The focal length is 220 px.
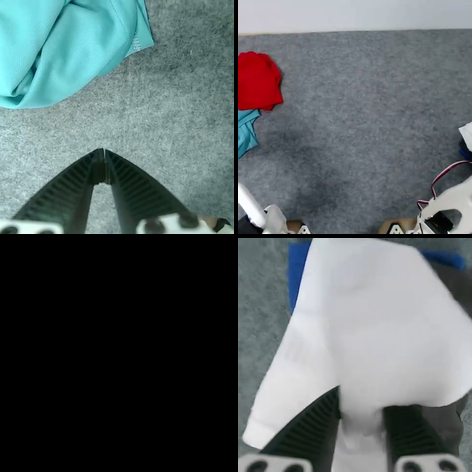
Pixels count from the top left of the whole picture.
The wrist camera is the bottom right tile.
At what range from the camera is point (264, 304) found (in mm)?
203

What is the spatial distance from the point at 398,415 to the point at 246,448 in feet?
0.607

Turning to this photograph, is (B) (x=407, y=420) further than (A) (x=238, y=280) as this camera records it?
No

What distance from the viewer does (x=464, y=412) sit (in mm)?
205

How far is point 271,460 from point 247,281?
17.4 cm

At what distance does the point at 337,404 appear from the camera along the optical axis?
0.117 meters

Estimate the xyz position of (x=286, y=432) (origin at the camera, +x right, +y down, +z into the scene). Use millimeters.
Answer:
(-27, 31, 90)

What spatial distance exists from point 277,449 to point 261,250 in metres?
0.177

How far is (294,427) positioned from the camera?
0.093 metres

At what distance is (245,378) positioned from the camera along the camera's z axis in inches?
8.41

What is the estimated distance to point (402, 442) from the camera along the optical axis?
0.284ft

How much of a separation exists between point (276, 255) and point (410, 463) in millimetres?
193

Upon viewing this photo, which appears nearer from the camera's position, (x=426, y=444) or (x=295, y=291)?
(x=426, y=444)

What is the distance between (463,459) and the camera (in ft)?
0.697

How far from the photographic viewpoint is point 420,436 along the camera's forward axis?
0.291 ft

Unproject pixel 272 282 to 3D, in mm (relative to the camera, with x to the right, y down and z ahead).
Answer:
(-71, -63, 200)

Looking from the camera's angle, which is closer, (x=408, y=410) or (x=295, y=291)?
(x=408, y=410)
